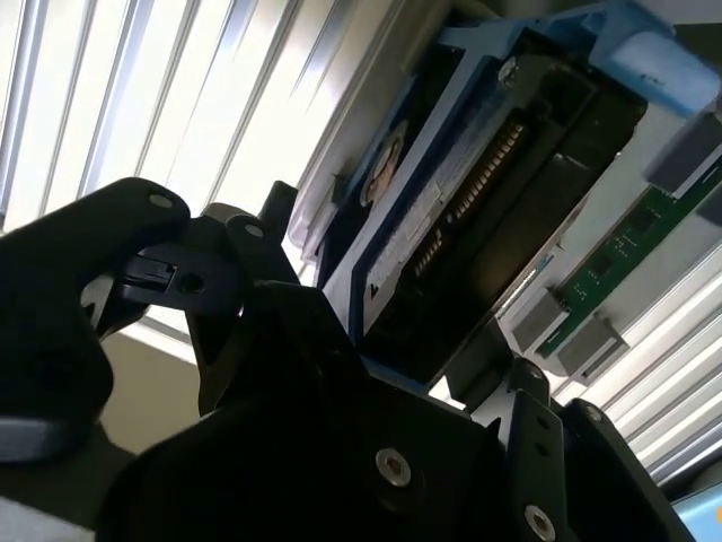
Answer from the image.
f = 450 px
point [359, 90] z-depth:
8.3 in
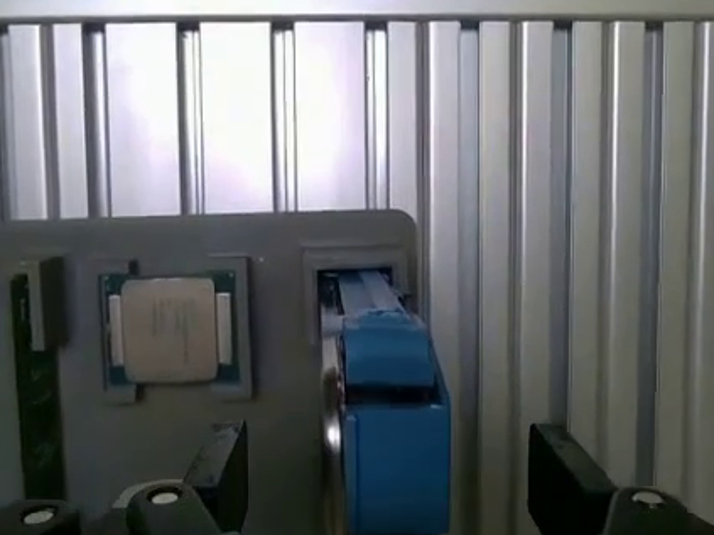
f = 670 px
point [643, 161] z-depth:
11.4 in
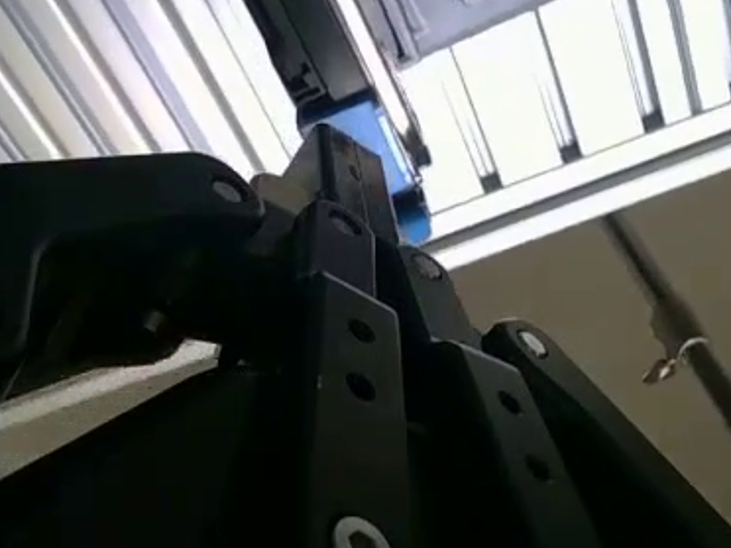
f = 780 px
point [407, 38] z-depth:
12.4 in
